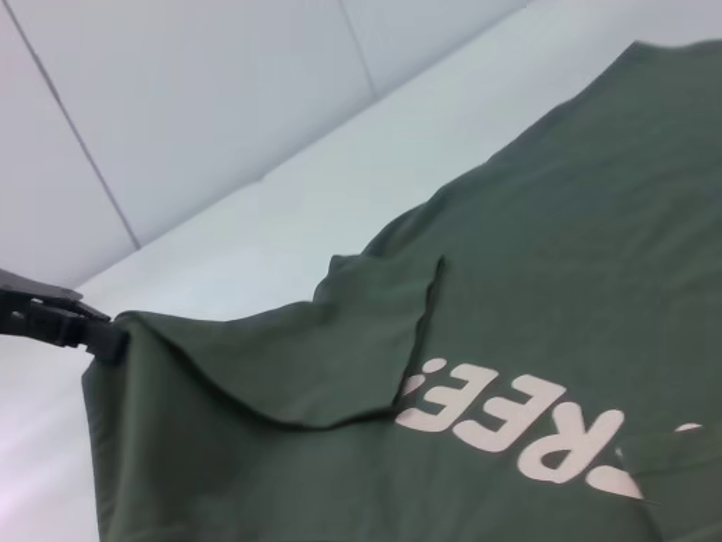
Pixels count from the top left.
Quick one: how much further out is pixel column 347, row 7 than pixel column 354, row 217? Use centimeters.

Approx. 32.2 centimetres

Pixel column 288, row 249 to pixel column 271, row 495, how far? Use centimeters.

Approx. 35.1 centimetres

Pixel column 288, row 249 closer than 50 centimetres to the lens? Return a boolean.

False

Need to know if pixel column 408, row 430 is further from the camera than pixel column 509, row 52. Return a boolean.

False

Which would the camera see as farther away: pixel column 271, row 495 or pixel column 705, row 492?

Pixel column 271, row 495

